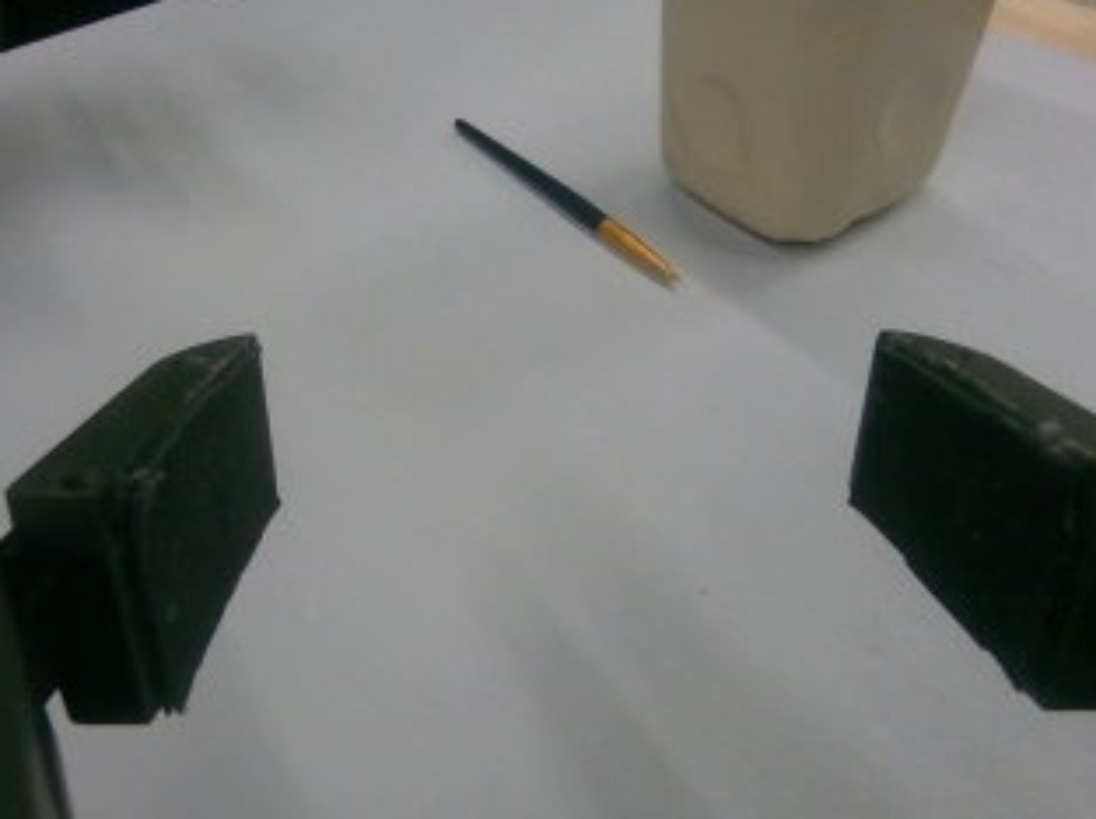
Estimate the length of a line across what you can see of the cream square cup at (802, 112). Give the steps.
Actual size ≈ 9.4 cm
Edges: (663, 112), (954, 112)
Apparent size = 954 - 663 = 291 px
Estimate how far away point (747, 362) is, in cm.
23.4
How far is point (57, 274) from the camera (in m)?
0.313
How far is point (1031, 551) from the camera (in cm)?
7.4
